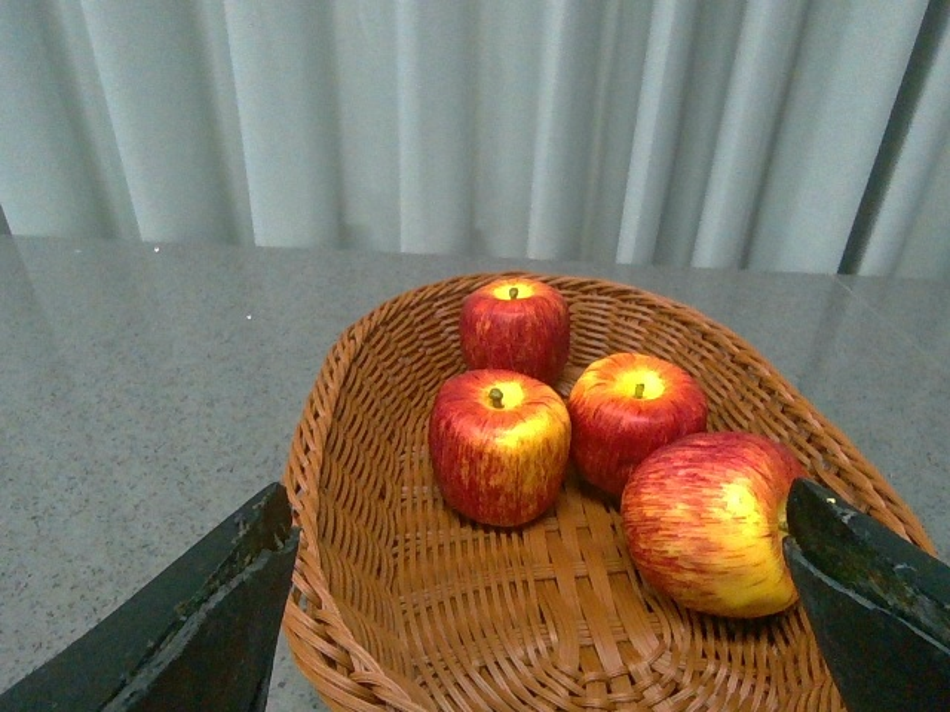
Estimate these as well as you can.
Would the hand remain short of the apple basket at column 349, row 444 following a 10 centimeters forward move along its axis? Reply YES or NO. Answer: YES
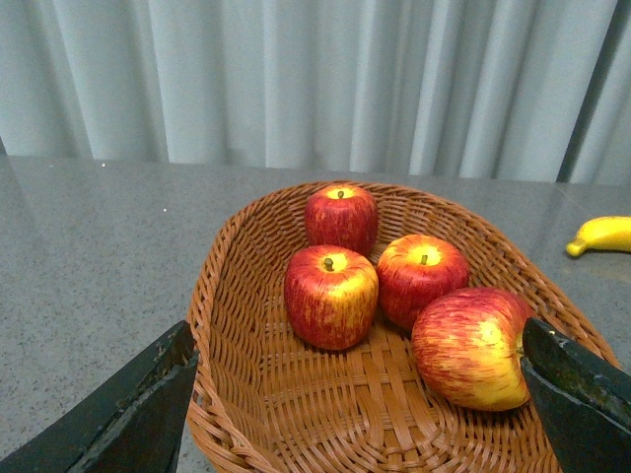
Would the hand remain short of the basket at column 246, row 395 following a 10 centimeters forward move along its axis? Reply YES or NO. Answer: NO
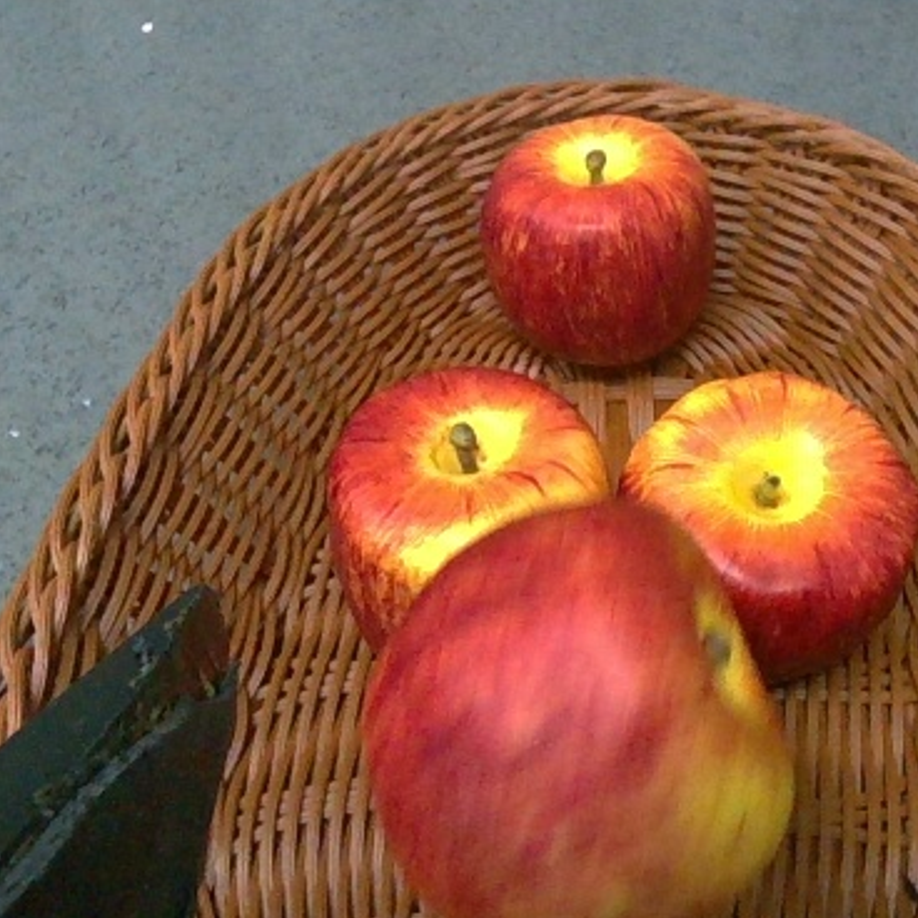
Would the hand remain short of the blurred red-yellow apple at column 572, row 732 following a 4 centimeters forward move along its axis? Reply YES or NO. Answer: NO
